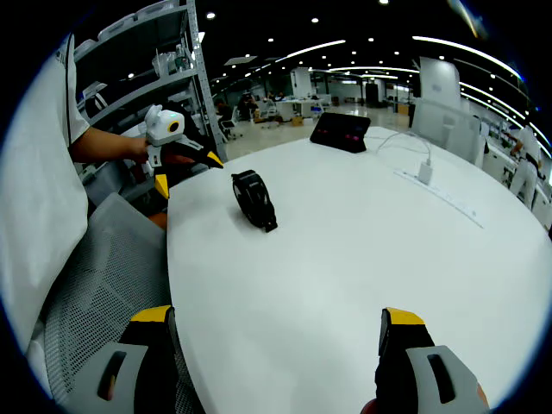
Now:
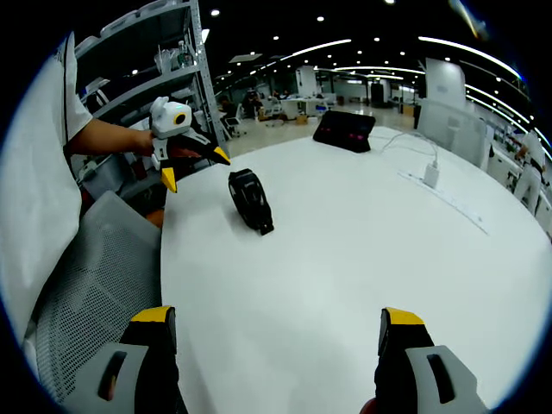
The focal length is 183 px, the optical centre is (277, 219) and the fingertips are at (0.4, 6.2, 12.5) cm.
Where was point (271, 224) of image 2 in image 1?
[275, 221]
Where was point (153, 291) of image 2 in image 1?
[160, 291]
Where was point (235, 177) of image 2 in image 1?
[238, 178]
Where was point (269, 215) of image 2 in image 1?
[273, 213]
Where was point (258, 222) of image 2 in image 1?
[262, 221]
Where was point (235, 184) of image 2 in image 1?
[240, 184]
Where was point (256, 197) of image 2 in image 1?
[260, 197]
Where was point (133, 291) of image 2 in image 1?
[140, 290]
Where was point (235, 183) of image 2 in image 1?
[240, 183]
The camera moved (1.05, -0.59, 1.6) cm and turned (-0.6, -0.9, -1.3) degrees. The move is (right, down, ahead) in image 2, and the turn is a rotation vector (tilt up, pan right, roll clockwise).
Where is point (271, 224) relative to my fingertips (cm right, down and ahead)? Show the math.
Same point in image 1: (275, 221)
Lens distortion: small
Corrected for the turn = (275, 221) rotated by (0.6, 0.9, 1.3) degrees = (278, 219)
Shift in x = 278 - 271 = 7 px, too small to triangulate
Estimated depth ~ 29.7 cm
Right of the camera = (x - centre x) * depth / focal length = (271 - 277) * 29.7 / 183 = -1.0 cm
Down from the camera = (y - centre y) * depth / focal length = (224 - 219) * 29.7 / 183 = 0.8 cm
Offset = (right, down, depth) - fingertips = (-1.0, 0.8, 29.7) - (0.4, 6.2, 12.5) = (-1.4, -5.4, 17.2) cm
Between the fingers? no
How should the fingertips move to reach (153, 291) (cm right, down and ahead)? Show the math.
Same point in image 1: (160, 291)
Lens distortion: too large to triangulate
Estimated depth ~ 24.6 cm
Right of the camera ~ -21.7 cm
Down from the camera ~ 12.7 cm
Offset = (right, down, depth) - fingertips = (-21.7, 12.7, 24.6) - (0.4, 6.2, 12.5) = (-22.1, 6.5, 12.1) cm
Between the fingers? no
